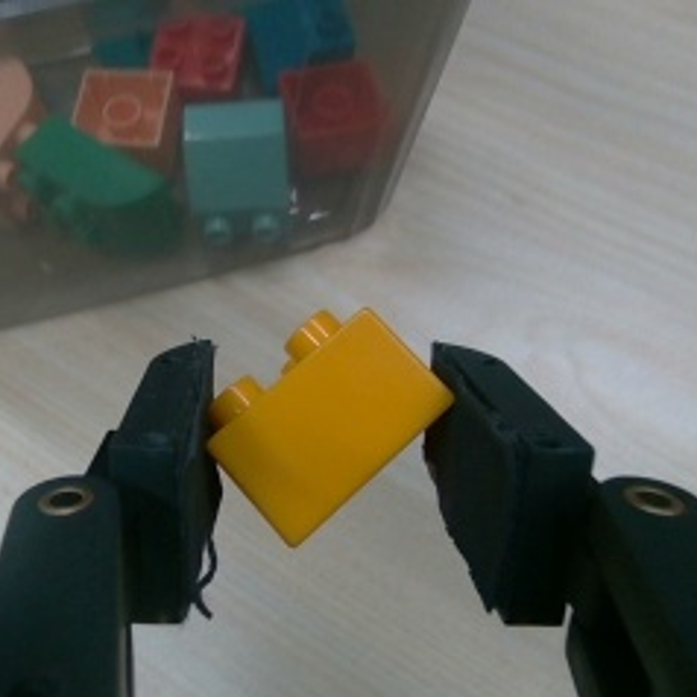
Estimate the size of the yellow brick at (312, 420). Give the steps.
Physical size ~ 3.0 cm
Opposite edges: (240, 487), (399, 340)
Size in pixels = sqrt((399 - 240)**2 + (487 - 340)**2) = 217 px
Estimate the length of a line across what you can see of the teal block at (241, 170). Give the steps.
Physical size ~ 2.7 cm
Opposite edges: (185, 174), (288, 168)
Size in pixels = sqrt((288 - 185)**2 + (174 - 168)**2) = 103 px
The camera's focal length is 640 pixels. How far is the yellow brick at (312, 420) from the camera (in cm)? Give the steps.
Depth = focal length * physical size / size in pixels = 640 * 3.0 / 217 = 8.8 cm
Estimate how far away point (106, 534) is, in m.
0.063
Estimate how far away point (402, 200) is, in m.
0.229
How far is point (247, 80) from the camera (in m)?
0.130
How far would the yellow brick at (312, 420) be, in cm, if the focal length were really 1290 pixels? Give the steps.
Depth = focal length * physical size / size in pixels = 1290 * 3.0 / 217 = 17.8 cm
